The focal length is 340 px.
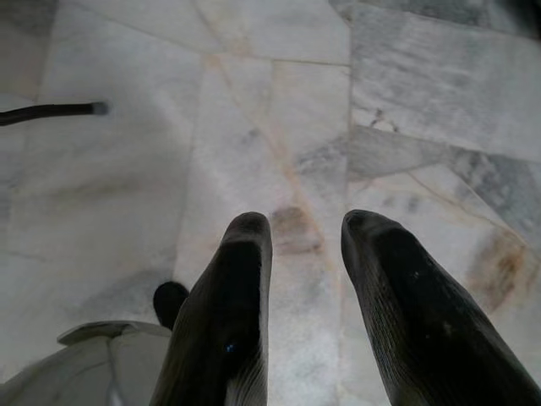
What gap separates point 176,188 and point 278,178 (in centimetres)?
20.9

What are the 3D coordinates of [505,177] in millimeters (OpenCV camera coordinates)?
(518, -50, 750)

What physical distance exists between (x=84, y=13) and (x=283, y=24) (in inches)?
18.96

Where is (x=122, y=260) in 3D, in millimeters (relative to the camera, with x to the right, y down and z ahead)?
(-291, 119, 661)

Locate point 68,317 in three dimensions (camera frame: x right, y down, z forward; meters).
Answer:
(-0.384, 0.222, 0.638)

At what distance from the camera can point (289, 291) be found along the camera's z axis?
66.9cm

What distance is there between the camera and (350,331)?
26.04 inches

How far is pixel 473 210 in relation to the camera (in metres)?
0.73

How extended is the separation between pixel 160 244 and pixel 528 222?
2.542ft

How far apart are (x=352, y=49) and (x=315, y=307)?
57.5cm

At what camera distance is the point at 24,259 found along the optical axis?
0.65 m

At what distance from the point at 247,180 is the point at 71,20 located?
59.8cm

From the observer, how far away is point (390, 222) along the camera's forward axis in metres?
0.09

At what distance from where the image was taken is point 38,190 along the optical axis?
0.68 metres

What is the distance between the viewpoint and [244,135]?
2.358ft

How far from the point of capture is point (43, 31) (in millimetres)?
820

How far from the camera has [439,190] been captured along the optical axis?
2.387 ft

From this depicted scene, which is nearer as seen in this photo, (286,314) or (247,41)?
(286,314)

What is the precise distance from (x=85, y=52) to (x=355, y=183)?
2.252 feet
